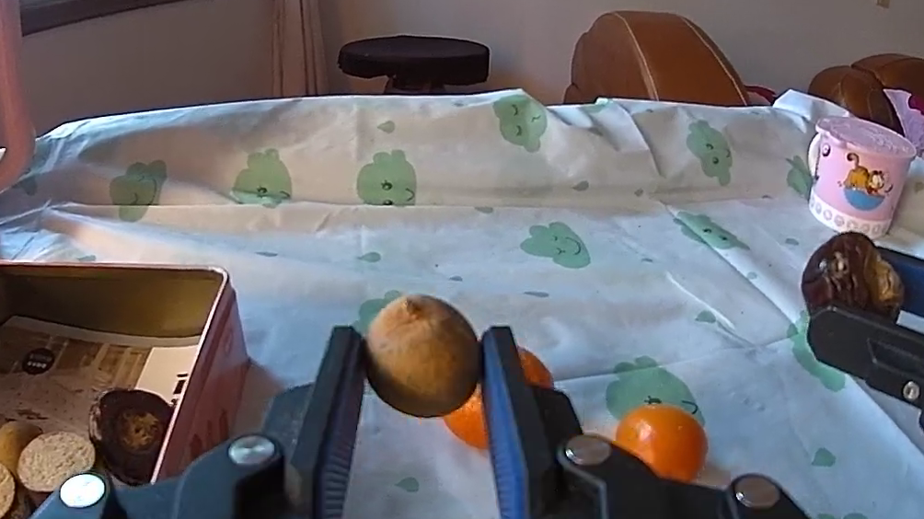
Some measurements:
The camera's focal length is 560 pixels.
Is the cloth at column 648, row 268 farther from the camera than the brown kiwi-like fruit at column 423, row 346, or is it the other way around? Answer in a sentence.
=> That's the cloth.
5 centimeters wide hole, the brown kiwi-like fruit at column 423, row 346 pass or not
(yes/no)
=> yes
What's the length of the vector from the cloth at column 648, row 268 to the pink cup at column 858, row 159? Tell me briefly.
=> 22.8 centimeters or so.
